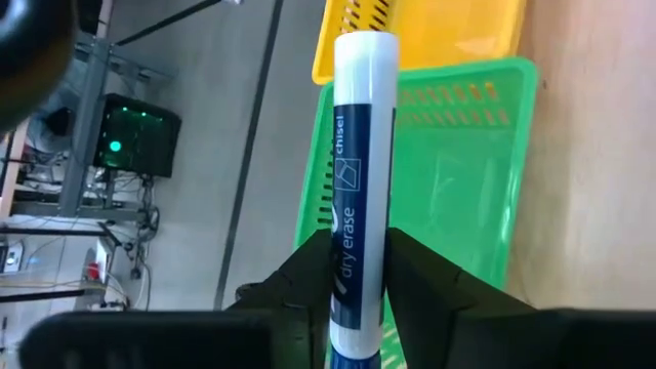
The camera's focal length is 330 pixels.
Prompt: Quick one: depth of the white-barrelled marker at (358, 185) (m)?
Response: around 0.086 m

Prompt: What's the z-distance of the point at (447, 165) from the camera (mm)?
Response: around 197 mm

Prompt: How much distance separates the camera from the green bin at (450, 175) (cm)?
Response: around 19.5 cm

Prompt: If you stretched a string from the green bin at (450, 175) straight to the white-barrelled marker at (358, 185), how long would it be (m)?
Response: around 0.126 m

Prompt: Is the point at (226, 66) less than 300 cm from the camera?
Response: yep

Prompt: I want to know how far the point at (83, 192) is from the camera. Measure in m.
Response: around 2.201 m

